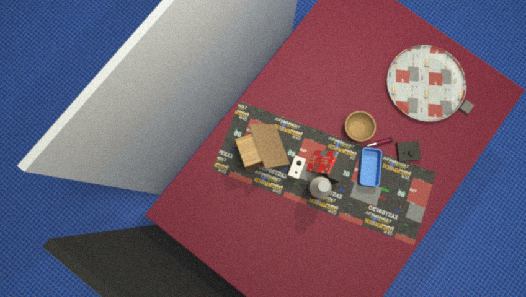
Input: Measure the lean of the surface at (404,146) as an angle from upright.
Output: 90 deg
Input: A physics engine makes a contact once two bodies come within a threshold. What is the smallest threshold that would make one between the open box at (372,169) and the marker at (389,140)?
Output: 0.3 in
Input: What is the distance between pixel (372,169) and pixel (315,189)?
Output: 10.1 in
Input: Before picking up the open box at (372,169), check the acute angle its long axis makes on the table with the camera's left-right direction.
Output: 83 deg
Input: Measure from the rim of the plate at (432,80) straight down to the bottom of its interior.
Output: 0.7 in
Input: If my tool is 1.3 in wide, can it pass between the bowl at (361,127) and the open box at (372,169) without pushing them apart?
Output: no
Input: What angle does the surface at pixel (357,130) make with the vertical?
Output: 90 deg
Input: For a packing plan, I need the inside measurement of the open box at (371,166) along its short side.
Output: 2.1 in
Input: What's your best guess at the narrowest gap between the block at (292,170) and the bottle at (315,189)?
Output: 1.3 in
